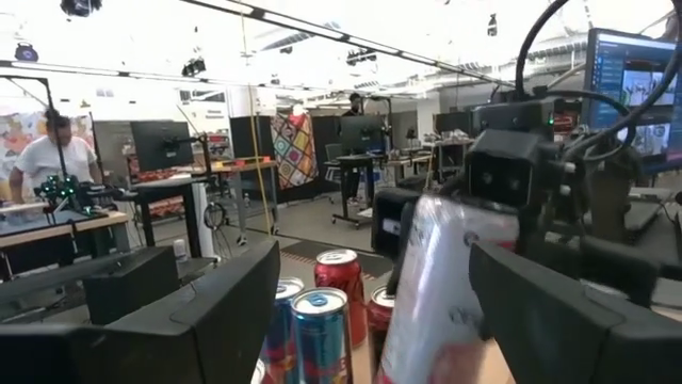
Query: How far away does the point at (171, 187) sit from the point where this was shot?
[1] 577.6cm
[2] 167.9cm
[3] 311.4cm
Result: 3
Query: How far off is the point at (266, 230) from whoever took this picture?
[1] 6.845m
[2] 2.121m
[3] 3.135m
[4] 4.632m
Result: 4
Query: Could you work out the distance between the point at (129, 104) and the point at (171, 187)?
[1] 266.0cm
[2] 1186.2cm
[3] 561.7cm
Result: 1
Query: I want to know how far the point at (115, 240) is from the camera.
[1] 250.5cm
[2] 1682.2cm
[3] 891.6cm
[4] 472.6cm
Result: 1
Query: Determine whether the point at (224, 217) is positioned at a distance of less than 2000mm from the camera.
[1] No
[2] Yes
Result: 1
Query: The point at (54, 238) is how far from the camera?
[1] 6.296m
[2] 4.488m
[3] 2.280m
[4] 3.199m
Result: 3
